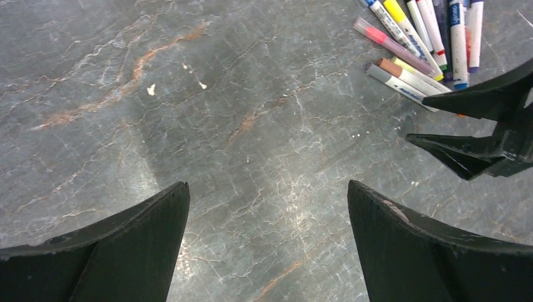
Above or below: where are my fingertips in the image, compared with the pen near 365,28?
In the image, the fingertips are below the pen near 365,28.
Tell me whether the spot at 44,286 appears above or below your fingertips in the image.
In the image, the spot at 44,286 is below the fingertips.
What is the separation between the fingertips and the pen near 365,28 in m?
Around 0.25 m, I'd say.
